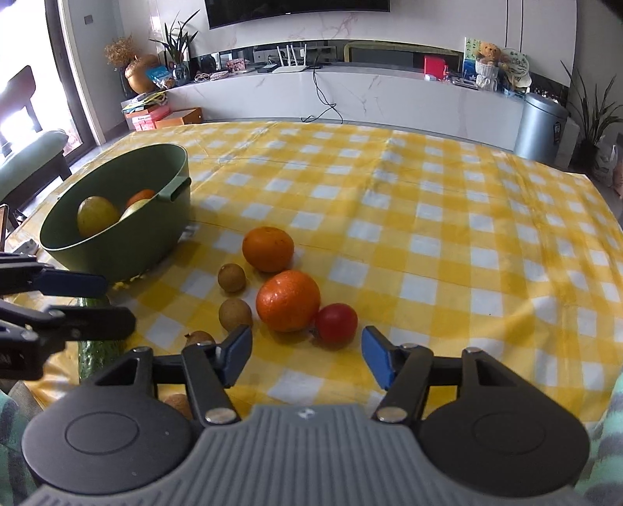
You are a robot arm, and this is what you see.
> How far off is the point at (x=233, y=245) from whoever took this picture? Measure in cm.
roughly 28.7 cm
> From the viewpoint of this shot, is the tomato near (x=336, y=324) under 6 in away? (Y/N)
N
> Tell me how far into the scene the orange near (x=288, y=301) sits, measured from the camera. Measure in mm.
roughly 192 mm
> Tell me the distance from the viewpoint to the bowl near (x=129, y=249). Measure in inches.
roughly 8.8 in
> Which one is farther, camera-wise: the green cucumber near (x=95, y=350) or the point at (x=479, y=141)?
the point at (x=479, y=141)
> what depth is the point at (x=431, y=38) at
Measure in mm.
roughly 1198 mm
